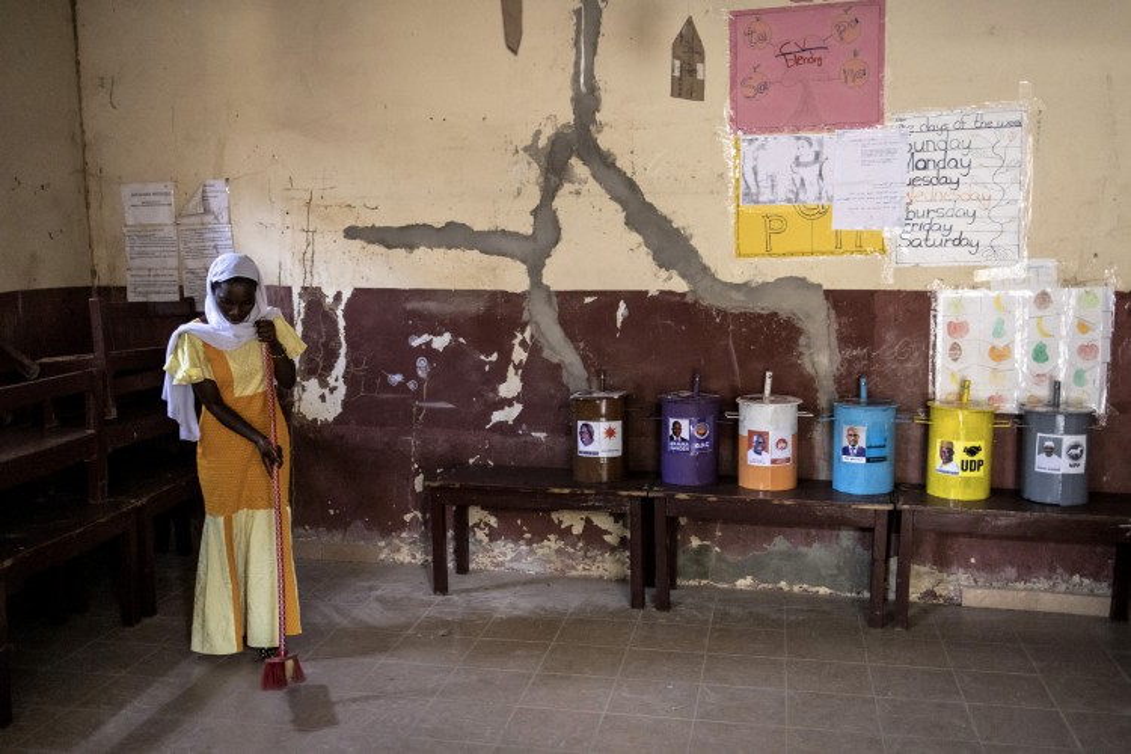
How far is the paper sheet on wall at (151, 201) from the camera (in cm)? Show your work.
Opposite edges: (122, 203), (174, 203)
Physical span ≈ 28.7 cm
Apparent span = 174 - 122 = 52 px
Focal length ≈ 960 px
Distance = focal length × physical span / apparent span = 960 × 28.7 / 52 = 529.8 cm
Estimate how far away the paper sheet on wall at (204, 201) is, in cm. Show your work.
Opposite edges: (178, 216), (230, 216)
Physical span ≈ 28.5 cm
Apparent span = 230 - 178 = 52 px
Distance = focal length × physical span / apparent span = 960 × 28.5 / 52 = 526.2 cm
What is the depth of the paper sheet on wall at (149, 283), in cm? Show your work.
Opposite edges: (125, 285), (179, 285)
Physical span ≈ 30.1 cm
Apparent span = 179 - 125 = 54 px
Distance = focal length × physical span / apparent span = 960 × 30.1 / 54 = 535.1 cm
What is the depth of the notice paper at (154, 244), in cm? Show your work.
Opposite edges: (124, 247), (178, 247)
Physical span ≈ 29.7 cm
Apparent span = 178 - 124 = 54 px
Distance = focal length × physical span / apparent span = 960 × 29.7 / 54 = 528.0 cm
